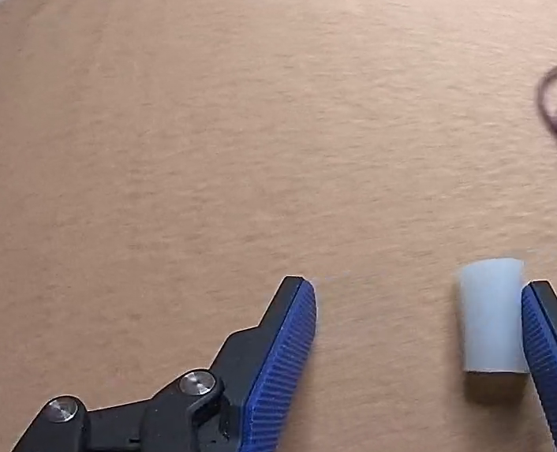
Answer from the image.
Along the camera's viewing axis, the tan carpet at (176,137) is seventeen centimetres out.
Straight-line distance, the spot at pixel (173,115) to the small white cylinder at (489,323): thirteen centimetres.
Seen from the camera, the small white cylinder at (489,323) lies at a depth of eleven centimetres.
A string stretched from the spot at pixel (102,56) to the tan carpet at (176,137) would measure seven centimetres.
